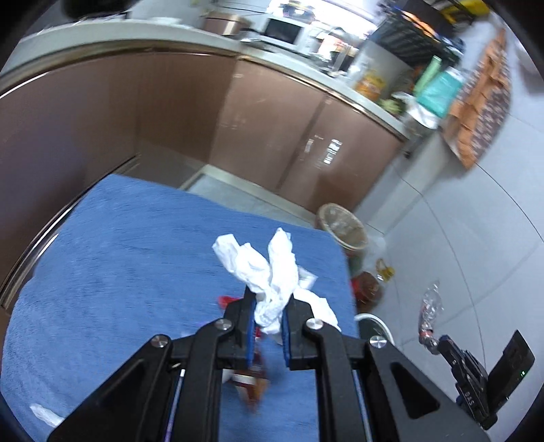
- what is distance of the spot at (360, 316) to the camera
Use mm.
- 622 millimeters.
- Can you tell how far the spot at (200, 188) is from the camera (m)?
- 1.157 meters.
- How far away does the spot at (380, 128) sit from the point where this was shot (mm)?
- 825 millimeters.
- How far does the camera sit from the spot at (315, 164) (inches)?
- 41.2 inches.
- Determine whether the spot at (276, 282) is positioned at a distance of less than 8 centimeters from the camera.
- No.
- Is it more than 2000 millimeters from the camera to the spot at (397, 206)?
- No.
